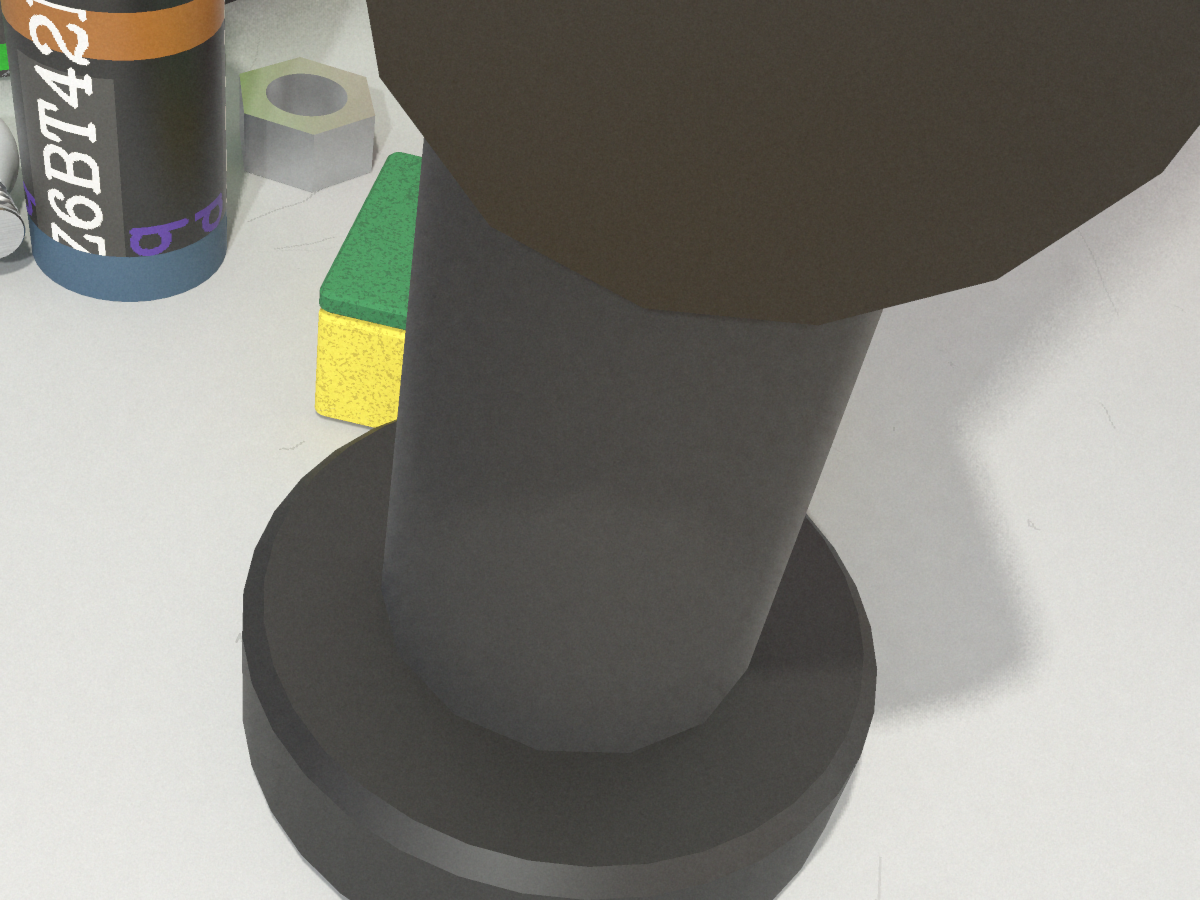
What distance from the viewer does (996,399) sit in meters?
0.42

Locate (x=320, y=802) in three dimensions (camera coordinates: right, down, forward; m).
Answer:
(-0.050, 0.063, 0.261)

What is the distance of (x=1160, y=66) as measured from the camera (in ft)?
0.52

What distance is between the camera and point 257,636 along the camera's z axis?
0.28 metres

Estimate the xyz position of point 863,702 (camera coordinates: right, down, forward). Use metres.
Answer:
(0.052, 0.050, 0.290)

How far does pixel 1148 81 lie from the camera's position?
0.16 m

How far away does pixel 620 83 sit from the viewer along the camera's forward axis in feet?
0.51

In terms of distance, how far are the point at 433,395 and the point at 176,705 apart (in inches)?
4.43

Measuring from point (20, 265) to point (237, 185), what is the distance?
71mm

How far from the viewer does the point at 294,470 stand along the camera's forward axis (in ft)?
1.17

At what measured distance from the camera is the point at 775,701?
28.5cm

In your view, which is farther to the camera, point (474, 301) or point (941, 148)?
point (474, 301)

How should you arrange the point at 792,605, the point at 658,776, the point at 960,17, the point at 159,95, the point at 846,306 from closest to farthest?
the point at 960,17, the point at 846,306, the point at 658,776, the point at 792,605, the point at 159,95

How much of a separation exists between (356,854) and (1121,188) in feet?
0.57

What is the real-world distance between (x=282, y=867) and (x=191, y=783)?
26 millimetres

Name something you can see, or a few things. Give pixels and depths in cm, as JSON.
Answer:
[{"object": "nut", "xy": [306, 139], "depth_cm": 42.9}]

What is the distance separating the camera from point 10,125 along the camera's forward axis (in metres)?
0.44

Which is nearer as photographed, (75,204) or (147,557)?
(147,557)
